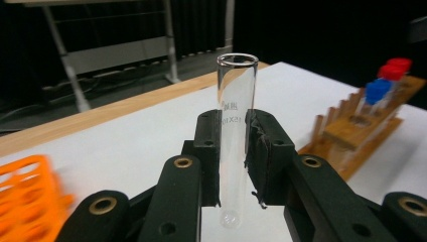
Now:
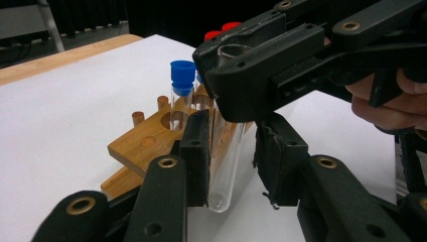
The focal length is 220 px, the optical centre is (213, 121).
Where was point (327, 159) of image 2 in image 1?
on the gripper
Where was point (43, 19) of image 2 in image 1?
[166, 47]
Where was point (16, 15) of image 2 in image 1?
[151, 44]
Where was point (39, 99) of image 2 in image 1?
[216, 104]
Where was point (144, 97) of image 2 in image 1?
[287, 110]
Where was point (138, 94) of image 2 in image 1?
[281, 107]
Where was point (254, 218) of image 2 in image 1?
hidden
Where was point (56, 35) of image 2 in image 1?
[173, 59]
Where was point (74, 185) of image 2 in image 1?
hidden
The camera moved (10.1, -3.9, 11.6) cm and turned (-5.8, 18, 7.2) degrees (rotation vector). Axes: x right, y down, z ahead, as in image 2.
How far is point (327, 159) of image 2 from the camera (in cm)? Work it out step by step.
In image 1: it moves with the camera, so can't triangulate
Depth ~ 7.2 cm
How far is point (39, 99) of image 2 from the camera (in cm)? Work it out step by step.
In image 1: (216, 104)
Lens distortion: small
Without the rotation = (216, 104) rotated by (5.8, -18, -7.2) degrees = (141, 84)
Shift in x = 141 - 39 = 102 px
Pixels from centre = 141 - 213 = -72 px
Depth = (focal length * move right - pixels from centre * move ahead) / shift = (220 * 10.1 - (-72) * 11.6) / 102 = (2222 - (-835.2)) / 102 = 3057.2 / 102 = 30.0 cm
